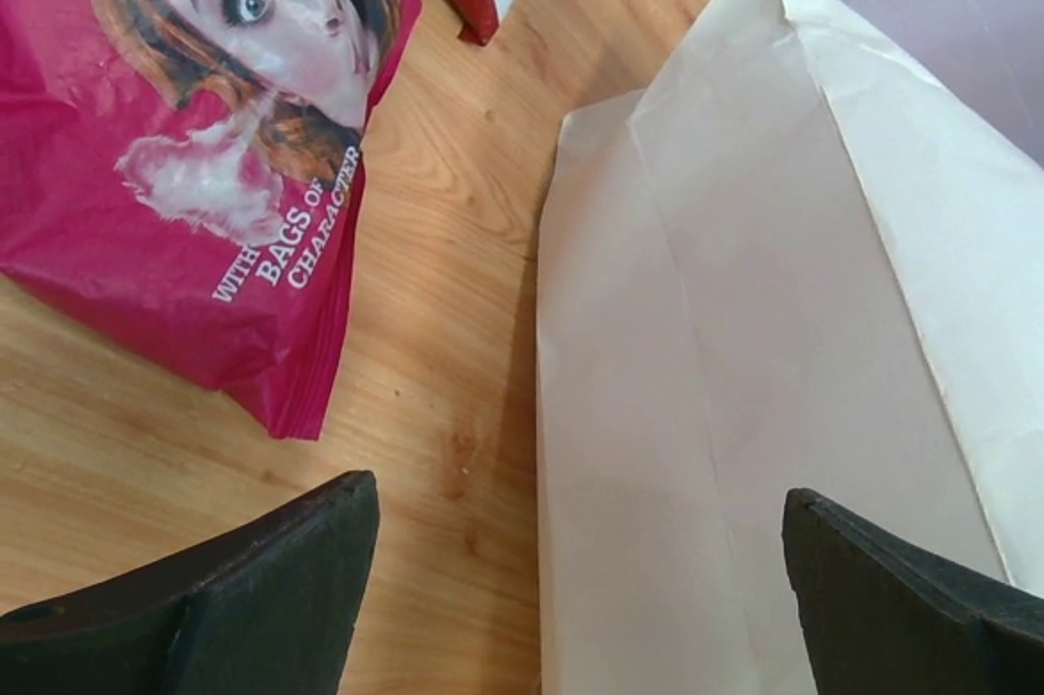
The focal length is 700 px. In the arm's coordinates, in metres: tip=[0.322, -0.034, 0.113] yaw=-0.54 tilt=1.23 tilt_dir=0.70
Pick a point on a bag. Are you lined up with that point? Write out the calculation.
Bag: pixel (184, 114)
Going straight down, the gripper lands at: (358, 516)
Gap right in the picture ≈ -0.074 m
Gap up in the picture ≈ 0.090 m
Picture right, in the arm's axes = (cos(yaw), sin(yaw)) = (cos(-0.54), sin(-0.54)) = (0.858, -0.514)
Picture up, in the arm's axes = (-sin(yaw), cos(yaw)) = (0.514, 0.858)
Move = gap right × picture right + gap up × picture up = -0.074 × (0.858, -0.514) + 0.090 × (0.514, 0.858) = (-0.017, 0.115) m
Goal = tip + move = (0.322, -0.034) + (-0.017, 0.115) = (0.305, 0.081) m
Distance to move = √((-0.017)² + 0.115²) = 0.116 m
Lined up (within 0.02 m)? 0.116 ≥ 0.02, so no
